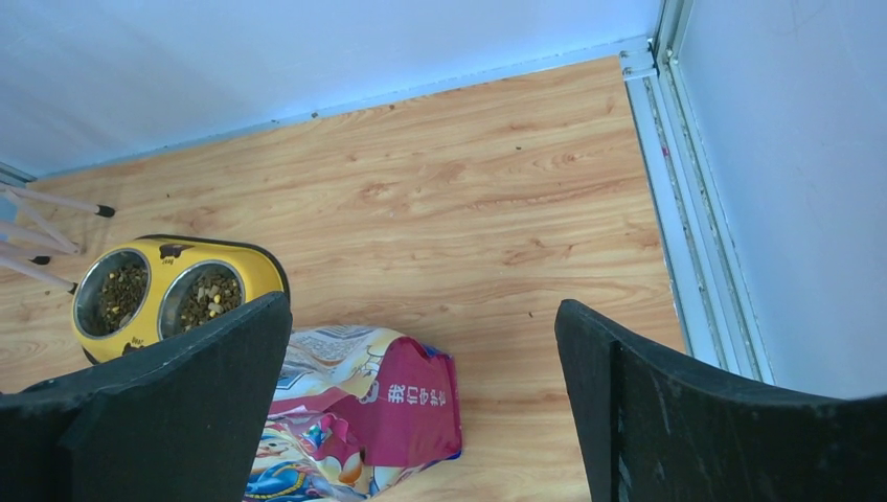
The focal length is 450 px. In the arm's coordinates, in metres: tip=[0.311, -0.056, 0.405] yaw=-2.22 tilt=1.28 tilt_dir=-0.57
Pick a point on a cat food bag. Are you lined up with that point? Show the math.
Cat food bag: pixel (361, 426)
Spot straight below the gripper: (523, 394)
Gap right in the picture ≈ -0.103 m
Gap up in the picture ≈ -0.035 m
Picture right, in the arm's axes = (cos(yaw), sin(yaw)) = (cos(-2.22), sin(-2.22)) = (-0.605, -0.797)
Picture up, in the arm's axes = (-sin(yaw), cos(yaw)) = (0.797, -0.605)
Move = gap right · picture right + gap up · picture up = -0.103 · (-0.605, -0.797) + (-0.035) · (0.797, -0.605) = (0.034, 0.103) m
Goal = tip + move = (0.311, -0.056) + (0.034, 0.103) = (0.345, 0.047) m
Distance to move = √(0.034² + 0.103²) = 0.108 m
Lined up (within 0.02 m)? 0.108 ≥ 0.02, so no
